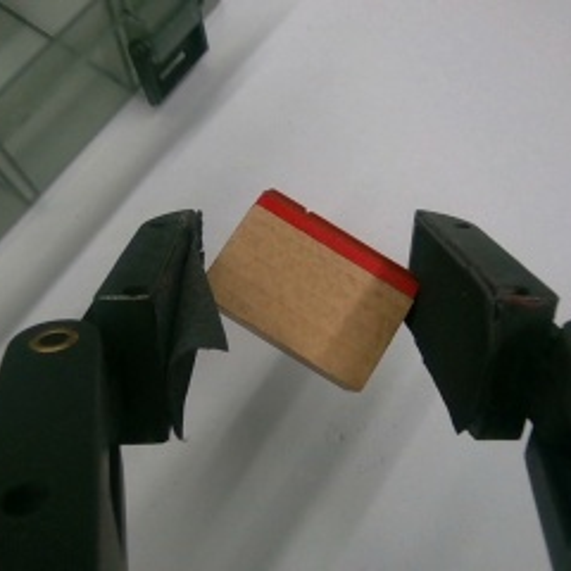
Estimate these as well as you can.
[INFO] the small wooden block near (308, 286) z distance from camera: 9 centimetres
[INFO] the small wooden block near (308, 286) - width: 2 centimetres
